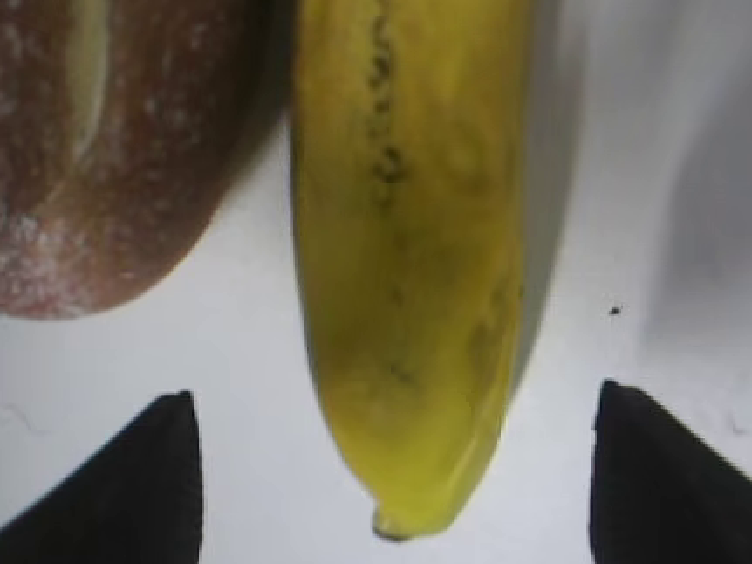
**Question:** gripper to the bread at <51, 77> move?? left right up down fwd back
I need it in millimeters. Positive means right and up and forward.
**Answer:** (-42, 51, 7)

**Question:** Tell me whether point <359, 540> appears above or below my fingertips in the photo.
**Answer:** below

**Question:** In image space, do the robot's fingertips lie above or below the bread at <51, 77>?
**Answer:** below

